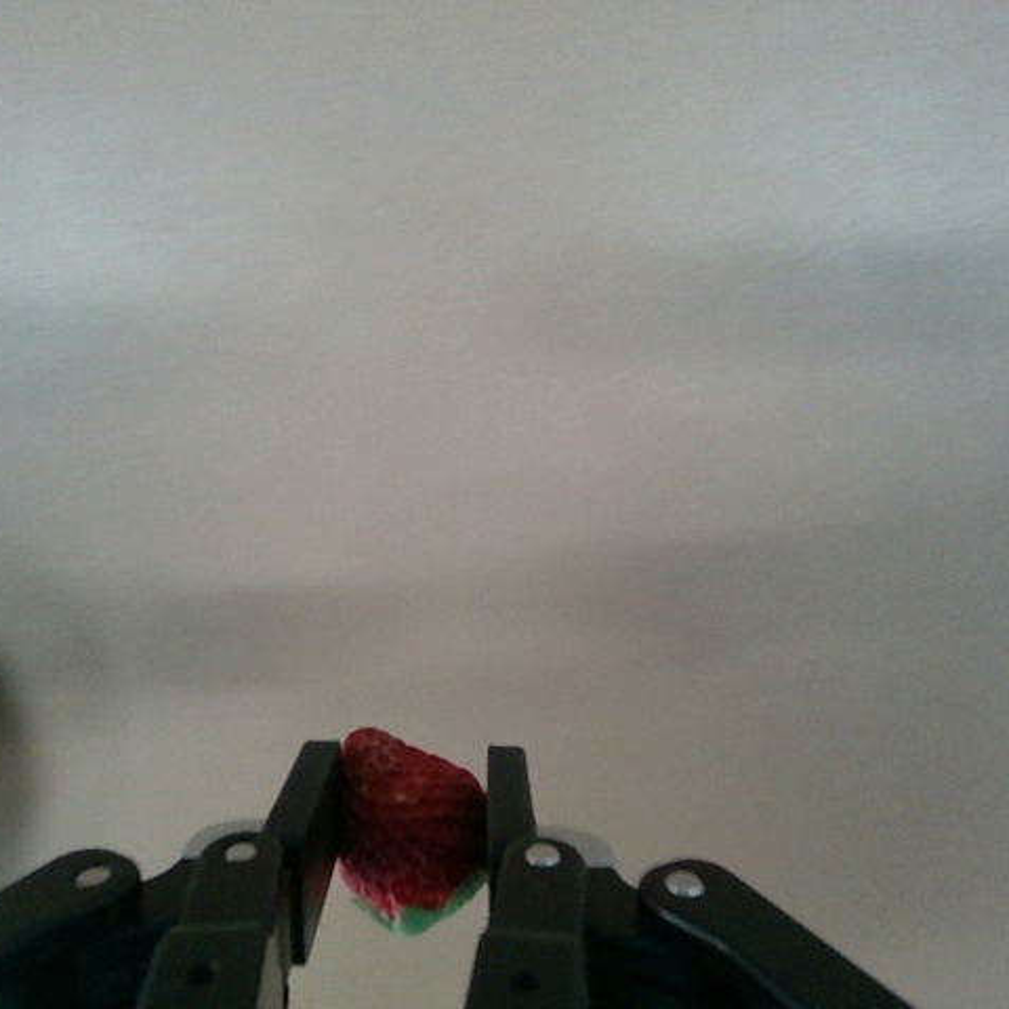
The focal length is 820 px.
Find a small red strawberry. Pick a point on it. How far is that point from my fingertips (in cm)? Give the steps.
Where the fingertips would meet: pixel (411, 821), depth ~ 16.4 cm
Small red strawberry: pixel (410, 856), depth ~ 14.4 cm
Forward = object depth - fingertip depth = 14.4 - 16.4 = -2.0 cm
Right of the fingertips ~ 0.1 cm
Down from the fingertips ~ -0.2 cm
Straight-line distance = sqrt(forward**2 + right**2 + down**2) = sqrt((-2.0)**2 + 0.1**2 + (-0.2)**2) = 2.0 cm
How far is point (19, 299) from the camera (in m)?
0.243
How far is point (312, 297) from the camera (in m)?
0.242
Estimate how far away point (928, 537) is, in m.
0.262
